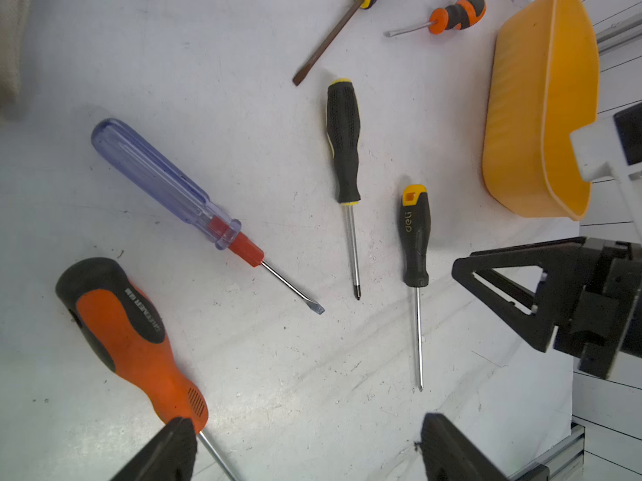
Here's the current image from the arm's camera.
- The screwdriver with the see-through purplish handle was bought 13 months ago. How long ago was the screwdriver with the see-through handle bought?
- 13 months ago
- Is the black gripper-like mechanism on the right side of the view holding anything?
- No, it isn't holding anything.
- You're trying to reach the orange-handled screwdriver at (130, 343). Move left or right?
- Left.
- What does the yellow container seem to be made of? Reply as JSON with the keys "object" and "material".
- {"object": "yellow container", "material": "plastic"}
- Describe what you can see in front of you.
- Several screwdrivers with different handles lie spread out on a pale, scuffed work surface. A yellow container is near the top right, with a black gripper-like mechanism below it. Dark fingertips poke in along the bottom edge, and part of a beige object shows at the top left.
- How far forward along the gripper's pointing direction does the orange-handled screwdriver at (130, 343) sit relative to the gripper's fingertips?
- 0.040 meters.
